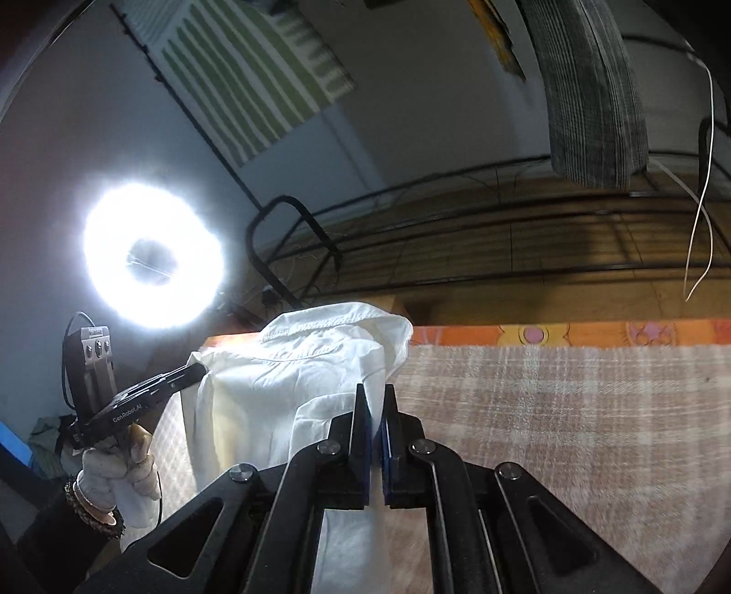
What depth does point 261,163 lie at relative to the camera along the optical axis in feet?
4.067

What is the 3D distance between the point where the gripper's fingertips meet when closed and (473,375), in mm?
110

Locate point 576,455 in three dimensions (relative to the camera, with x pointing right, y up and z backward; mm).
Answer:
(130, -86, -124)

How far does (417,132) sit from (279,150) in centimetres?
67.1

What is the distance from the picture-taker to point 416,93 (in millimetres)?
803

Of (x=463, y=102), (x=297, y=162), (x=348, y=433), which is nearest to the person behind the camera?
(x=348, y=433)

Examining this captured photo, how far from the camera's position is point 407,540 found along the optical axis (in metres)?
0.144

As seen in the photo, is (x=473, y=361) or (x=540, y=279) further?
(x=540, y=279)

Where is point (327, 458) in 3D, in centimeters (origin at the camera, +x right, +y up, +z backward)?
(-1.2, -4.1, -7.4)

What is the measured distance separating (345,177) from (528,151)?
2.721 ft

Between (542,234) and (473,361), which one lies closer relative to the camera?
(473,361)

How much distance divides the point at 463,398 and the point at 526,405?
4.9 cm

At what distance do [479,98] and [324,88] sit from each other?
2.134ft

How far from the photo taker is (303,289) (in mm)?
1086

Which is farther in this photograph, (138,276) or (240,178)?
(240,178)

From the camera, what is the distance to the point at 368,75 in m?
0.781

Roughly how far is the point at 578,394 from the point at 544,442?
4.1 cm

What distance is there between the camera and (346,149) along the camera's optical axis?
1.095 meters

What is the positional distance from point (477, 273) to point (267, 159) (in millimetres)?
1178

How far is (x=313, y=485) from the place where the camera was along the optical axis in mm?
63

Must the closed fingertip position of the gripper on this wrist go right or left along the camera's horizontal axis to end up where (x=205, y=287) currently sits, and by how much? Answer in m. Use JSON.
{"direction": "left", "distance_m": 0.296}

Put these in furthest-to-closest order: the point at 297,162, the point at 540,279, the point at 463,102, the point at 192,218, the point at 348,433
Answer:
the point at 297,162 > the point at 463,102 > the point at 540,279 > the point at 192,218 > the point at 348,433

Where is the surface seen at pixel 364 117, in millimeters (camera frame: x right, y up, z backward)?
(-15, 822, -948)

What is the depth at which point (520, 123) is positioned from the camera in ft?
2.449

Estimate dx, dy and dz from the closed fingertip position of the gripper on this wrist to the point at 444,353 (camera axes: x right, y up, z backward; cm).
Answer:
(6.3, 0.6, -10.3)

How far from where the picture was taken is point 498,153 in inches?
35.06

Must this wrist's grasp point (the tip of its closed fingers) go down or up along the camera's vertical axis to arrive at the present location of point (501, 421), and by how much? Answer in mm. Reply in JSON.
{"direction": "down", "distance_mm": 35}
